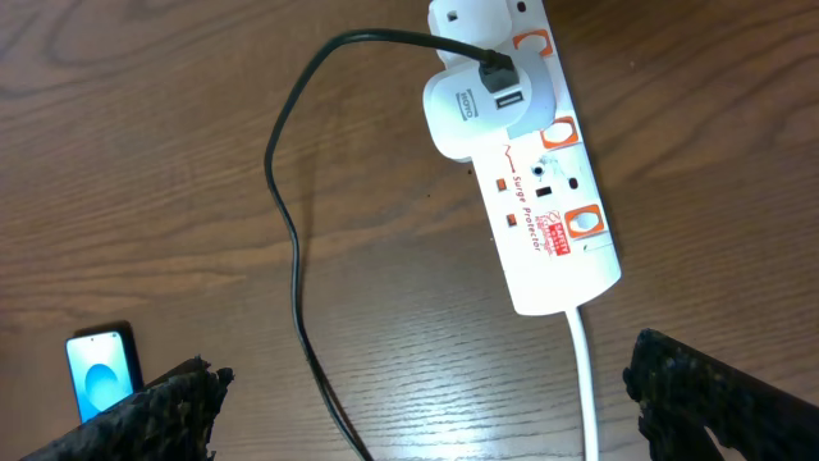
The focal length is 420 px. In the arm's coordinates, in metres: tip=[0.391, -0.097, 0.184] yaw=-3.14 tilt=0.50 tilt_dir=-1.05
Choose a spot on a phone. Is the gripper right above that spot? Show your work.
Phone: pixel (100, 351)
Going straight down, the gripper lands at: (481, 279)
Error right in the picture ≈ -0.338 m
Error up in the picture ≈ -0.078 m
Picture right, in the arm's axes = (cos(yaw), sin(yaw)) = (cos(-3.14), sin(-3.14)) = (-1.000, -0.002)
Picture up, in the arm's axes = (-sin(yaw), cos(yaw)) = (0.002, -1.000)
Move = error right × picture right + error up × picture up = -0.338 × (-1.000, -0.002) + (-0.078) × (0.002, -1.000) = (0.338, 0.079) m
Goal = tip + move = (0.391, -0.097) + (0.338, 0.079) = (0.729, -0.018) m
Distance to move = √(0.338² + 0.079²) = 0.347 m
Lined up (within 0.02 m)? 0.347 ≥ 0.02, so no
